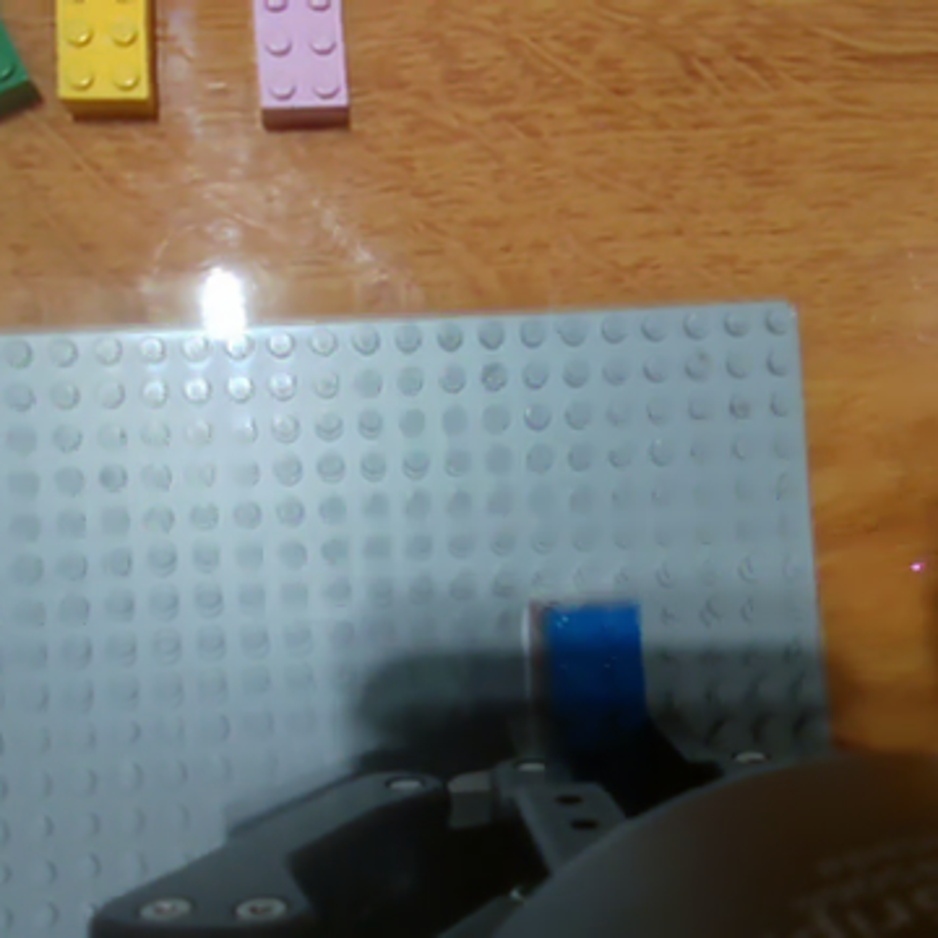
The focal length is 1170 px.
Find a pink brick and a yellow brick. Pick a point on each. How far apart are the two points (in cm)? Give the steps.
Pink brick: pixel (311, 61), depth ≈ 21.5 cm
Yellow brick: pixel (108, 69), depth ≈ 21.3 cm
Difference in the image plane ≈ 3.6 cm
Depth difference = 21.5 − 21.3 = 0.2 cm
Total distance = √(difference in the image plane² + depth difference²) = √(3.6² + 0.2²) = 3.6 cm
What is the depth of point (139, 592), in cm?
21.8
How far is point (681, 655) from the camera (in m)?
0.224
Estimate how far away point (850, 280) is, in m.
0.233
